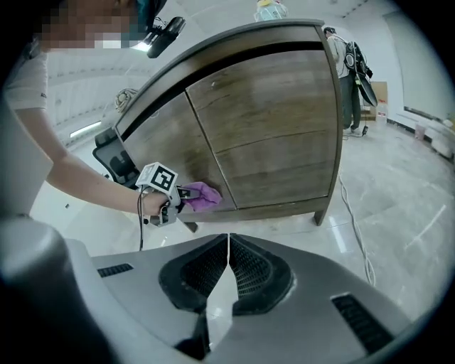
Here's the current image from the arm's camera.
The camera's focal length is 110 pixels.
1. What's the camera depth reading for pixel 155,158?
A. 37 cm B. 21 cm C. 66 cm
A
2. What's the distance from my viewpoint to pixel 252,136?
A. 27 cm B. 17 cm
A
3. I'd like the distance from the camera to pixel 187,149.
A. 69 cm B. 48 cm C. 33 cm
C
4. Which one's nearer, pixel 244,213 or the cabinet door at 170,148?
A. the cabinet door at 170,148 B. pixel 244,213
A
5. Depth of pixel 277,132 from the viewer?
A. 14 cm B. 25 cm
B
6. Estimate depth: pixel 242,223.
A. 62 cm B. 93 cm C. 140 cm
A
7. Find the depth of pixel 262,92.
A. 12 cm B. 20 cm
B
